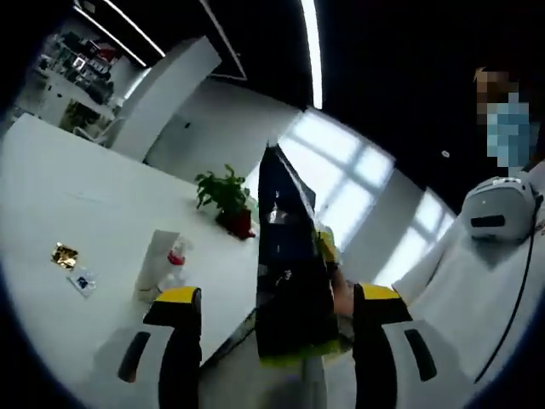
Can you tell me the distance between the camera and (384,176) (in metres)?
2.414

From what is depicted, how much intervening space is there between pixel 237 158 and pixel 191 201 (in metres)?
1.749

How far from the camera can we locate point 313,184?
257.4 centimetres

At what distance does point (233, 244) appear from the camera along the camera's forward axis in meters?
1.025

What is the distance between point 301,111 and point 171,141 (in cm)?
251.6

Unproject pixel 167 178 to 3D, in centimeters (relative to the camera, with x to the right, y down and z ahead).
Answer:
(-83.6, -20.0, 119.6)

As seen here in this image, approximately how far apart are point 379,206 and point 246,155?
85.04 inches

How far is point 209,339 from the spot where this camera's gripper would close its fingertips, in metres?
0.352

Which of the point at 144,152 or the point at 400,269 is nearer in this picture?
the point at 400,269

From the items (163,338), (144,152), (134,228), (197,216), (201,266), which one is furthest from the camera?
(144,152)

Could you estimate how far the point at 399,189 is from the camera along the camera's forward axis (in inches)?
90.44

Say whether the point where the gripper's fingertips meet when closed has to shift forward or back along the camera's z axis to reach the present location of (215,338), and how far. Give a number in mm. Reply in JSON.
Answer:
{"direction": "forward", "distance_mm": 198}

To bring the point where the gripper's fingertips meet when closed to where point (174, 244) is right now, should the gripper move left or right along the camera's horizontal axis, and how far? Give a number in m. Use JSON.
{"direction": "left", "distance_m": 0.199}

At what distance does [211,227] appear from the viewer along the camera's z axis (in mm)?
1008

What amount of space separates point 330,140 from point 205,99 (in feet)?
8.461

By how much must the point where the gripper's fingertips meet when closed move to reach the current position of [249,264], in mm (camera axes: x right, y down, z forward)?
(-136, 261, 776)

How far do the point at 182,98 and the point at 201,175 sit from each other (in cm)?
234.0

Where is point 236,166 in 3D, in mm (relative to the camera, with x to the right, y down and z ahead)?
(-629, -595, 2742)

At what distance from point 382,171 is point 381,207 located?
0.573 m

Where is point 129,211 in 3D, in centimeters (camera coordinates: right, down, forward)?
(-53.7, 2.6, 50.2)

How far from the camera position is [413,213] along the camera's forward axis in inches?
87.01

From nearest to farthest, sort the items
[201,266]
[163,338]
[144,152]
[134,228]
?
[163,338]
[134,228]
[201,266]
[144,152]

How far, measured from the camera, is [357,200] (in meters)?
2.446

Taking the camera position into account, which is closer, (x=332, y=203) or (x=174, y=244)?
(x=174, y=244)

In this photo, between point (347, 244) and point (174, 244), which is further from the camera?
point (347, 244)

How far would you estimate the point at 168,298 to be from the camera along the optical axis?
82 mm

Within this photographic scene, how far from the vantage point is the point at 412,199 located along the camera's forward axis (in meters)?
2.236
